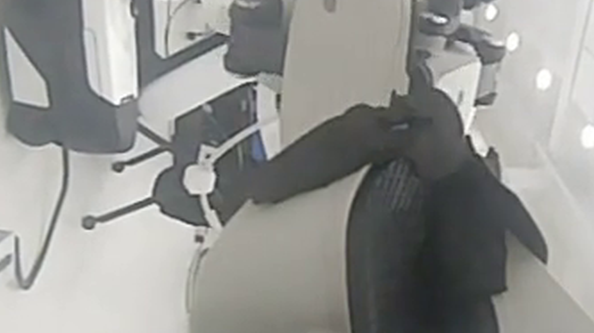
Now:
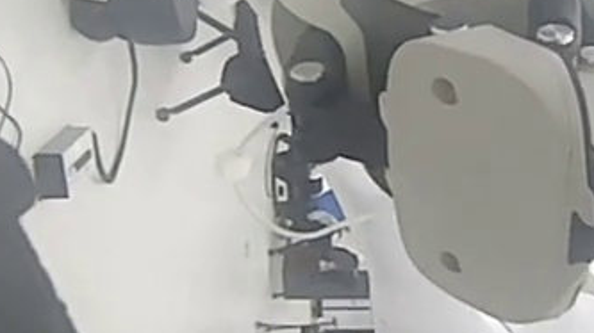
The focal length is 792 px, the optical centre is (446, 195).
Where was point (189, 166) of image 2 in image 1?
[109, 277]
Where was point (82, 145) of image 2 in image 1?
[3, 249]
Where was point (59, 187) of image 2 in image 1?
out of view
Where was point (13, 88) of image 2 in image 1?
out of view
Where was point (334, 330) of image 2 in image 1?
out of view
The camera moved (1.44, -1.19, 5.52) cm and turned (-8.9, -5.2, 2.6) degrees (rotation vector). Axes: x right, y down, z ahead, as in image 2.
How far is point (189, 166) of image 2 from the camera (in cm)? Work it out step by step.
In image 1: (109, 277)
Lens distortion: small
Without the rotation = (109, 277) rotated by (8.9, 5.2, -2.6) degrees = (194, 166)
Parallax in x = 194 − 189 = 5 px, too small to triangulate
Depth by eye ≈ 345.7 cm
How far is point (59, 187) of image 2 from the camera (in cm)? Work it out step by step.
In image 1: out of view, so can't triangulate
Depth by eye ≈ 209.7 cm
